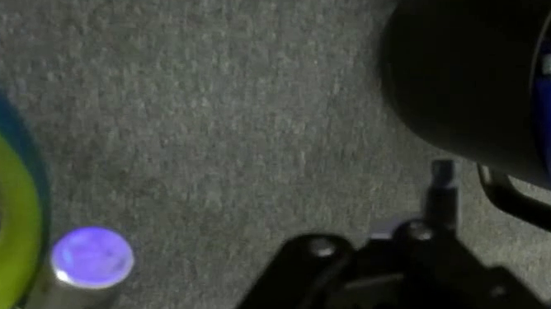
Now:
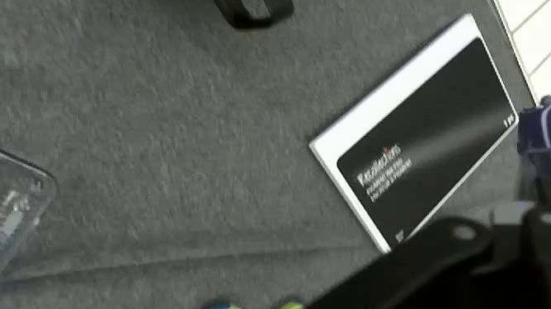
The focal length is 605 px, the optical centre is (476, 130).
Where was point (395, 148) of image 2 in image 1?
out of view
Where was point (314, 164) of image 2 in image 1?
out of view
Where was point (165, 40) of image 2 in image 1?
[388, 193]
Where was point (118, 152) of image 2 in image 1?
out of view
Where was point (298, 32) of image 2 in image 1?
hidden
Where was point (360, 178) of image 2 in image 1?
out of view
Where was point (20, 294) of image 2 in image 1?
out of view
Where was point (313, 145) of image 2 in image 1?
out of view
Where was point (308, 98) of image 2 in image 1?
hidden
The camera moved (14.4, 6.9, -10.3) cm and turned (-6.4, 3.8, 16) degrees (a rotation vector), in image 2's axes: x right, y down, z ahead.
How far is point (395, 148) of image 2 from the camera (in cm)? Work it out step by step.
Same point in image 1: out of view, so can't triangulate
Depth by eye ≈ 51.0 cm
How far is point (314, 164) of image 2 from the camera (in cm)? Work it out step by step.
Same point in image 1: out of view, so can't triangulate
Depth by eye ≈ 47.0 cm
